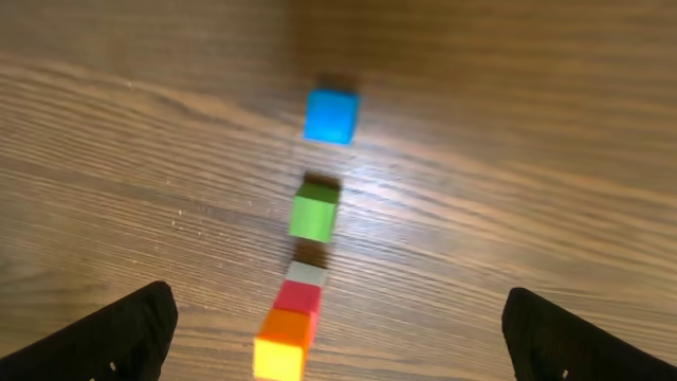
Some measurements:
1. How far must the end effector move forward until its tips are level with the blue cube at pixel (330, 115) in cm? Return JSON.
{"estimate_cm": 11.4}
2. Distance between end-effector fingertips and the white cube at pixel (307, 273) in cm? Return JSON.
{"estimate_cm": 14.7}
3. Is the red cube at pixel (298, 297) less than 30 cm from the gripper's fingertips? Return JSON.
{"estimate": true}
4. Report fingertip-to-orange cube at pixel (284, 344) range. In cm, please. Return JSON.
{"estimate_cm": 10.0}
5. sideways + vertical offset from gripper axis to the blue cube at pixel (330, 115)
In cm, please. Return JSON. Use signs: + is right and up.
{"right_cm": -0.6, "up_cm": 2.2}
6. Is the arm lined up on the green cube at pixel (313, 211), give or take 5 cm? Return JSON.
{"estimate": true}
